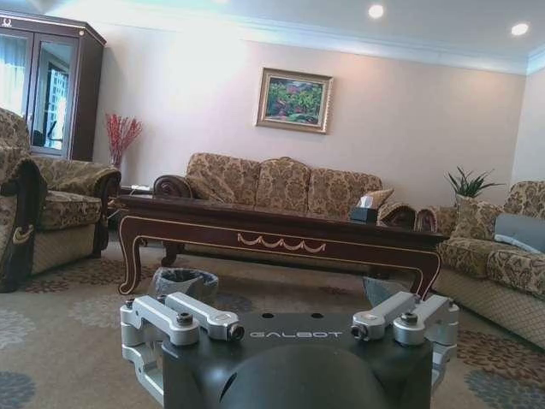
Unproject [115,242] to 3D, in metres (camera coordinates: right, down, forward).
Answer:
(-1.355, 0.330, 2.867)

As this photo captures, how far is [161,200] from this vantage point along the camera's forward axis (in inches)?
66.24

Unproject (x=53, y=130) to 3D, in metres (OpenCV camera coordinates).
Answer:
(-2.255, -0.763, 3.394)

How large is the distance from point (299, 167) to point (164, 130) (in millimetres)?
1570

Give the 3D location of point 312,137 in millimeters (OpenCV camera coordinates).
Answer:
(451, -756, 3783)

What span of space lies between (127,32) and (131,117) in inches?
37.42

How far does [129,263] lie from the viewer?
5.575ft

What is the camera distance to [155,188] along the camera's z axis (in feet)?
9.215

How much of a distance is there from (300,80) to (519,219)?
99.00 inches

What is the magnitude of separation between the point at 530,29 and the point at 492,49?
1.361 feet

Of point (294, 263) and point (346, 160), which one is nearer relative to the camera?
point (294, 263)

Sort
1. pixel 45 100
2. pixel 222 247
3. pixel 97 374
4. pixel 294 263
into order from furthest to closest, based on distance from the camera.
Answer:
pixel 45 100
pixel 294 263
pixel 222 247
pixel 97 374

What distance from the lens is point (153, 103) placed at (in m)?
3.722

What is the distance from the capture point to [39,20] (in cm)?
322.2

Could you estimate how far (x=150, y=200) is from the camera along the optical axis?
160.8 centimetres

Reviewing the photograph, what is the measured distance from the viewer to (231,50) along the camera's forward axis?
3726 mm

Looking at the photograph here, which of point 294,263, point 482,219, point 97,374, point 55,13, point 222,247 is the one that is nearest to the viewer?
point 97,374

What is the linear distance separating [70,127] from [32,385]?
3033 mm

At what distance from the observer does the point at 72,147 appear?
10.908ft

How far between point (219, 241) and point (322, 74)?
2.761 meters

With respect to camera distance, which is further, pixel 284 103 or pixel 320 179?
pixel 284 103

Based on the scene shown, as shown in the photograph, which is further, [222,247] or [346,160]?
[346,160]

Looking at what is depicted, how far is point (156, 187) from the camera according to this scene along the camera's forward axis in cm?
281.2
